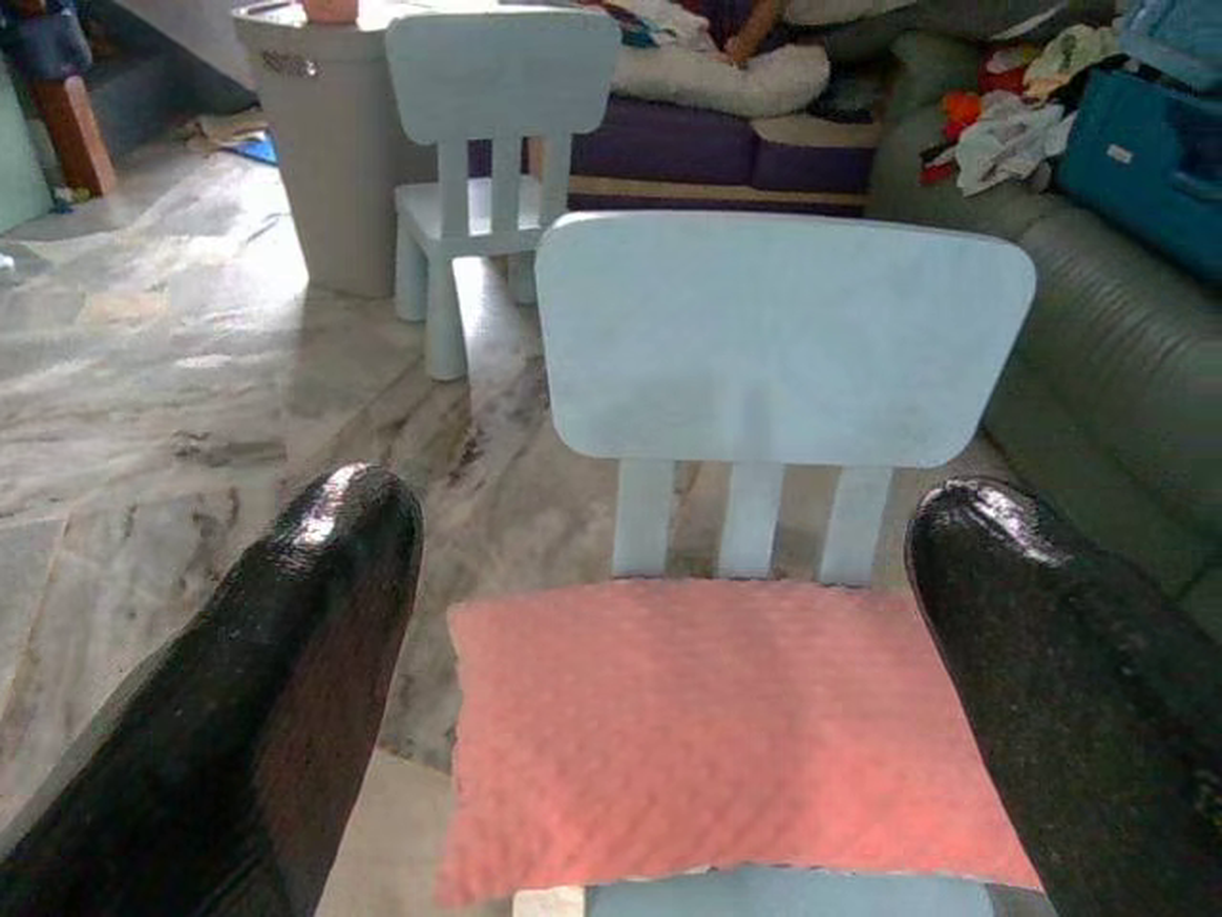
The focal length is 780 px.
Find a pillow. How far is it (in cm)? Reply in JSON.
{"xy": [736, 734], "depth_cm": 52.8}
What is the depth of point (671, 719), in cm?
53.5
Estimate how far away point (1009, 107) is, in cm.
140.4
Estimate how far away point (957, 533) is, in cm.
9.1
